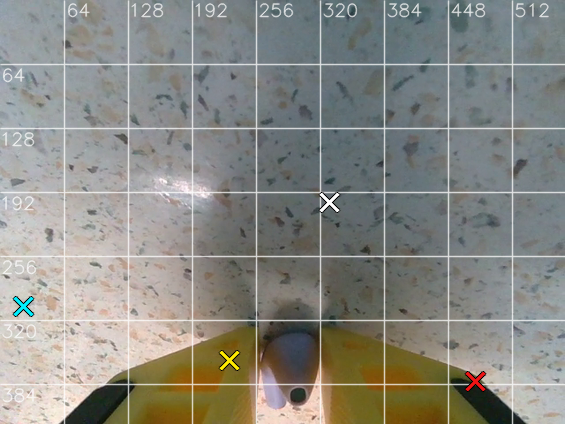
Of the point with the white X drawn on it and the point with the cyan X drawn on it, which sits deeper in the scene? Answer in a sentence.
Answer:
Depth comparison of the point with the white X drawn on it and the point with the cyan X drawn on it: the farther is the point with the cyan X drawn on it.
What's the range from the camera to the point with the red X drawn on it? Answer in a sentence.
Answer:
The point with the red X drawn on it lies at roughly 6.2 centimetres from the camera.
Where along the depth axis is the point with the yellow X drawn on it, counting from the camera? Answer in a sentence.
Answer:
The distance from the camera to the point with the yellow X drawn on it comes out to 7.1 centimetres.
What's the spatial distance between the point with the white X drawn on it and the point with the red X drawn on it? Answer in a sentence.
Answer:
Between the point with the white X drawn on it and the point with the red X drawn on it, the distance is 4.2 centimetres.
